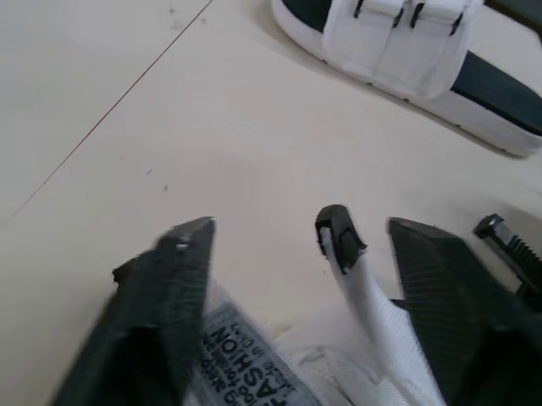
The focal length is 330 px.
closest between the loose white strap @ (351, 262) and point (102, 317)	point (102, 317)
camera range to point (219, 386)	3.0 inches
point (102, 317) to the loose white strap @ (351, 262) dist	2.6 inches
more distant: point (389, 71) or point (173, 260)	point (389, 71)
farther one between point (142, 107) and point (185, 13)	point (185, 13)
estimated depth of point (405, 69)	10.1 inches
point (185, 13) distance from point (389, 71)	6.3 inches
